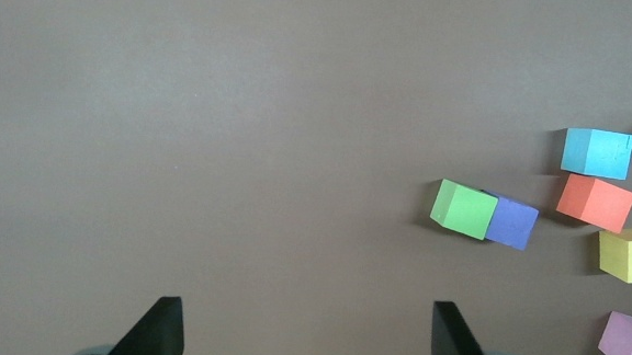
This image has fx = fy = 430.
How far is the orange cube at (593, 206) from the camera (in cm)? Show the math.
Actual size ≈ 6.0 cm
Opposite edges: (588, 222), (604, 180)
Apparent size = √((604 - 588)² + (222 - 180)²) = 45 px
Depth = focal length · actual size / apparent size = 430 · 6.0 / 45 = 57.3 cm
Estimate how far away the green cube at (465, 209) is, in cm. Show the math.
Actual size ≈ 7.6 cm
Opposite edges: (436, 200), (490, 218)
Apparent size = √((490 - 436)² + (218 - 200)²) = 57 px
Depth = focal length · actual size / apparent size = 430 · 7.6 / 57 = 57.3 cm
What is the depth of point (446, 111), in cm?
61.2
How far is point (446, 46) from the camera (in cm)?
60.3
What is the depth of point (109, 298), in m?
0.627
